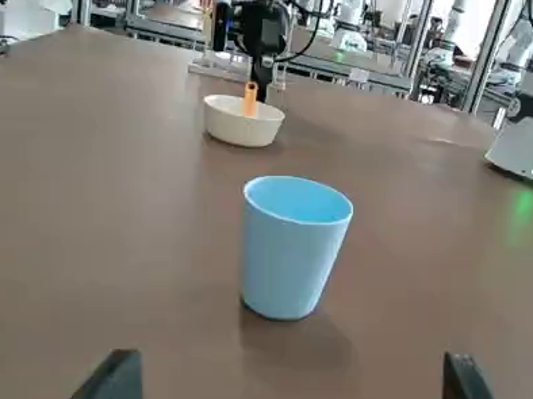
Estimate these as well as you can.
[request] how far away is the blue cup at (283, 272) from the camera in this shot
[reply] around 352 millimeters
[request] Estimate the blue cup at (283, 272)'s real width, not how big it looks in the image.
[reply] around 65 millimeters
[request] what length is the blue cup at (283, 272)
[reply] around 105 millimeters
